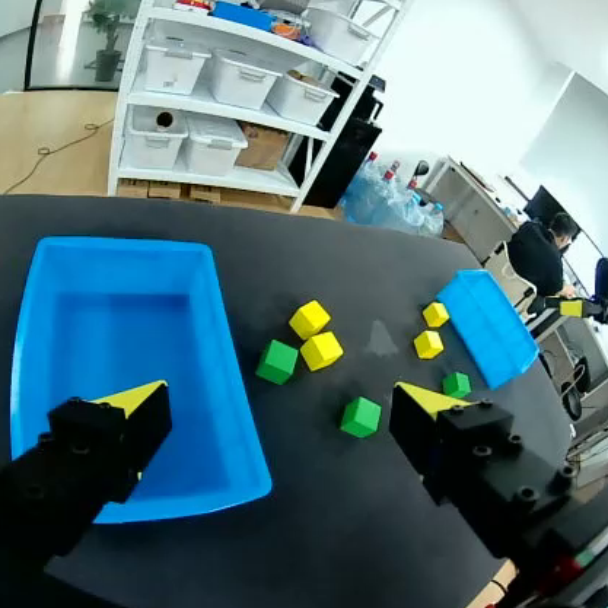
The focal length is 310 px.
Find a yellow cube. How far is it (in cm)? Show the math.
Position in the image: (321, 349)
Edges: (305, 359), (337, 341)
Apparent size = sqrt((337 - 305)^2 + (359 - 341)^2) = 37 px
Actual size ≈ 4.0 cm
Depth = focal length * actual size / apparent size = 310 * 4.0 / 37 = 33.5 cm
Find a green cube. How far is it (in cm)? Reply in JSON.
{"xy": [360, 414], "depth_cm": 27.9}
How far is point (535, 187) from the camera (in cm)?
259.8
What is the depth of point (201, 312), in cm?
28.7
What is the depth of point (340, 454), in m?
0.271
